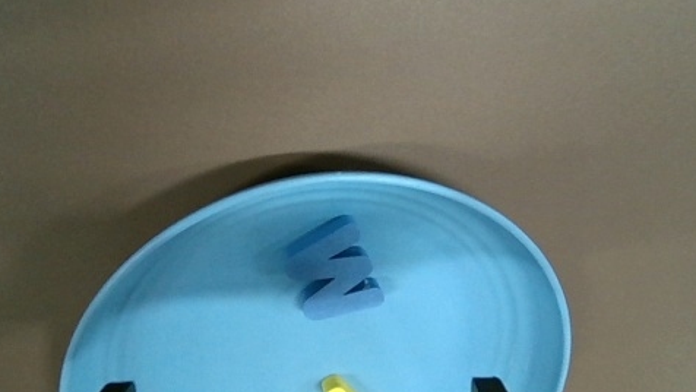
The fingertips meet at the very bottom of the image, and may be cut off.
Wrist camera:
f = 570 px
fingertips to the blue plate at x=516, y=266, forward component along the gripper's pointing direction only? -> 5.7 centimetres.
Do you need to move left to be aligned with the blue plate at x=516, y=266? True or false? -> False.
